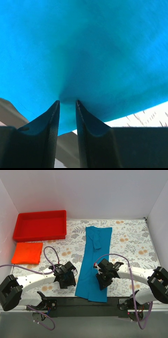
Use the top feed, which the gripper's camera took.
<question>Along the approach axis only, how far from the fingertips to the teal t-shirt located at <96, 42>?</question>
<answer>0.9 cm.</answer>
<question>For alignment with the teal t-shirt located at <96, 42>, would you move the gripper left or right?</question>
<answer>Right.</answer>
